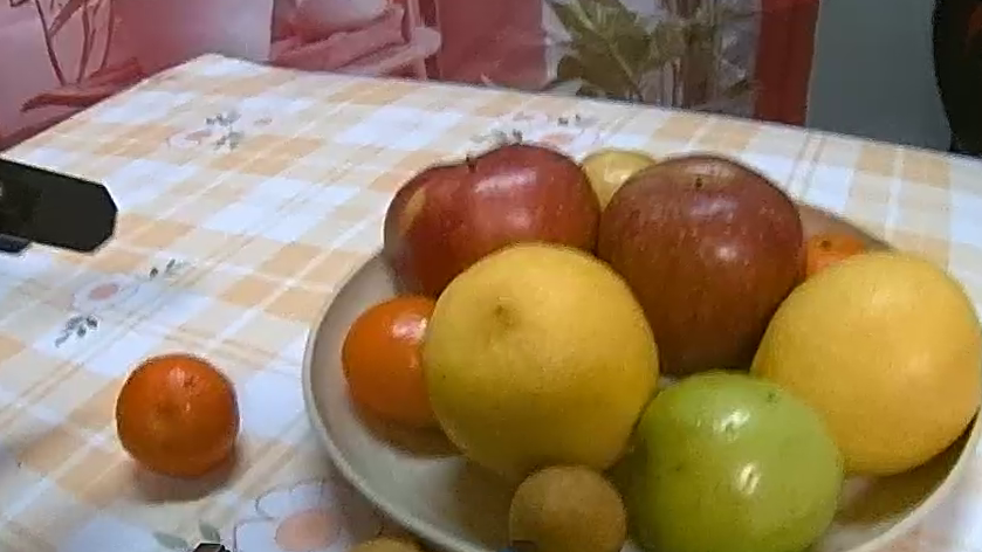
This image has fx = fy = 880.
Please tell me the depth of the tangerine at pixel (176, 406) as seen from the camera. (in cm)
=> It's about 24.1 centimetres away.
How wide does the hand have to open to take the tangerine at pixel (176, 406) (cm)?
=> I'd estimate 3.6 centimetres.
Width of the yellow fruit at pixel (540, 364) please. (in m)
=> Something like 0.053 metres.
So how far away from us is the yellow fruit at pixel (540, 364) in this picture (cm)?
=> About 18.3 centimetres from the camera.
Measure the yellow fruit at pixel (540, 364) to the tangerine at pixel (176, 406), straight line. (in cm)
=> Somewhere around 10.8 centimetres.
